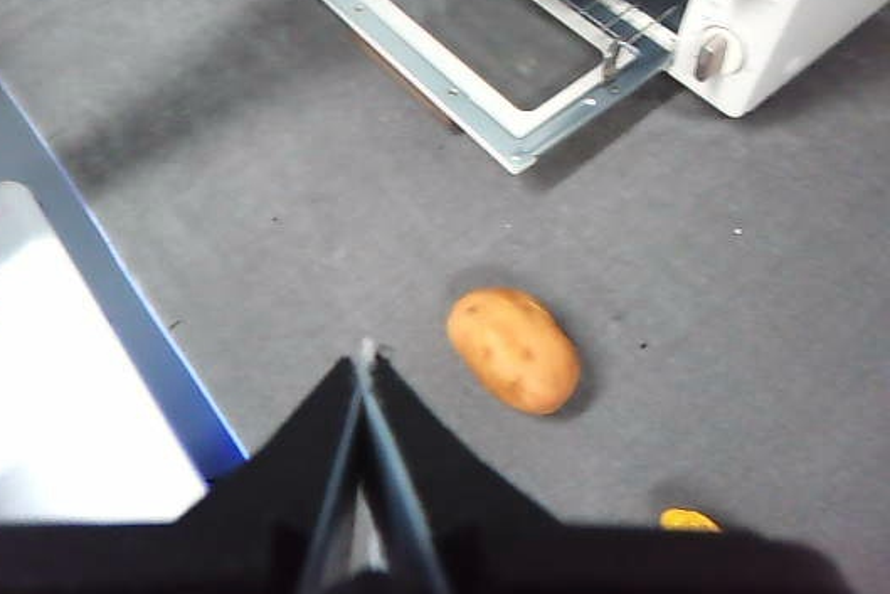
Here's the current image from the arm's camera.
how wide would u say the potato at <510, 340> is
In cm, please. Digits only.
5.9
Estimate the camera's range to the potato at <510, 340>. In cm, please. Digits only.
46.6
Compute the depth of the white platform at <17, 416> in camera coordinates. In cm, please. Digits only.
52.3
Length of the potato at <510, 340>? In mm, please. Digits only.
90
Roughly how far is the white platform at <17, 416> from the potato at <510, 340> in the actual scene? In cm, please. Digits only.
33.8
